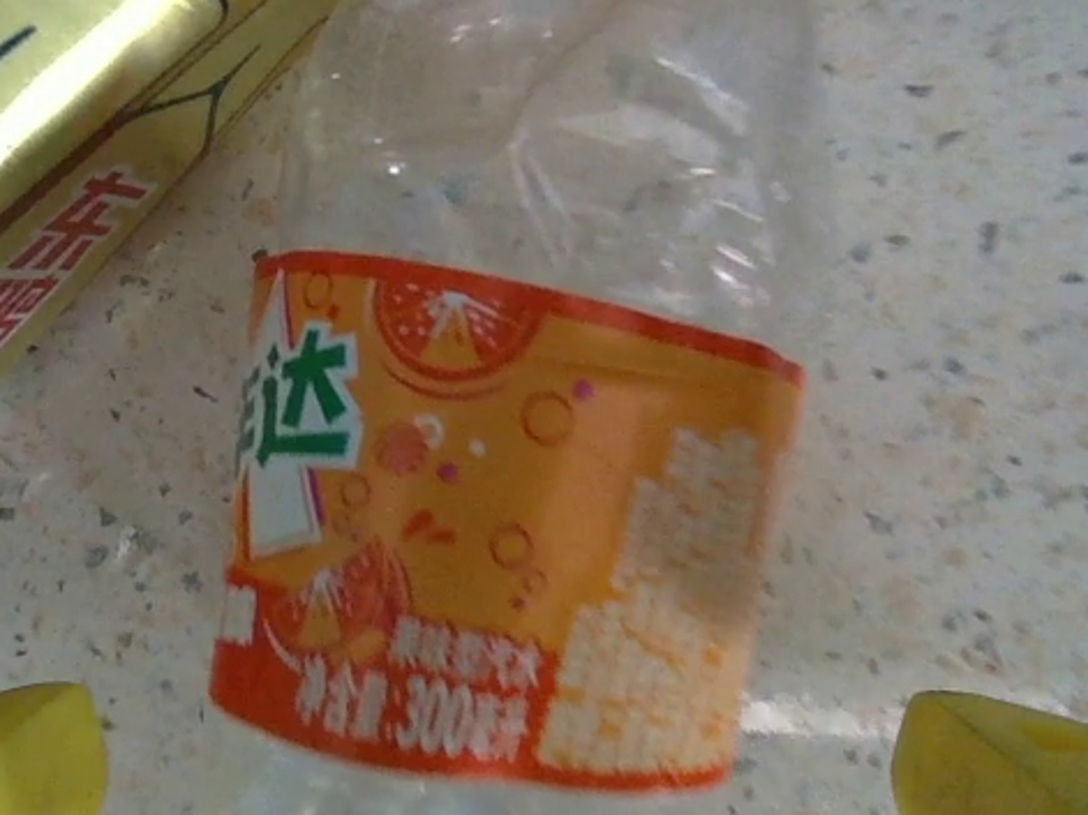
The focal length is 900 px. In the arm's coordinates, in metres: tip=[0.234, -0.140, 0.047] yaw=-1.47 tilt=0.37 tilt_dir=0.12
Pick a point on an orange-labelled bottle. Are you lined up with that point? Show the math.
Orange-labelled bottle: pixel (518, 548)
Going straight down, the gripper lands at: (494, 735)
Error right in the image: about 0.002 m
Error up in the image: about 0.025 m
Image right, in the arm's axes = (cos(yaw), sin(yaw)) = (cos(-1.47), sin(-1.47)) = (0.101, -0.995)
Image up, in the arm's axes = (-sin(yaw), cos(yaw)) = (0.995, 0.101)
Move = error right * image right + error up * image up = 0.002 * (0.101, -0.995) + 0.025 * (0.995, 0.101) = (0.025, 0.001) m
New position = tip + move = (0.234, -0.140) + (0.025, 0.001) = (0.259, -0.139) m
Distance to move = sqrt(0.025^2 + 0.001^2) = 0.025 m
Lined up (within 0.02 m)? 0.025 >= 0.02, so no
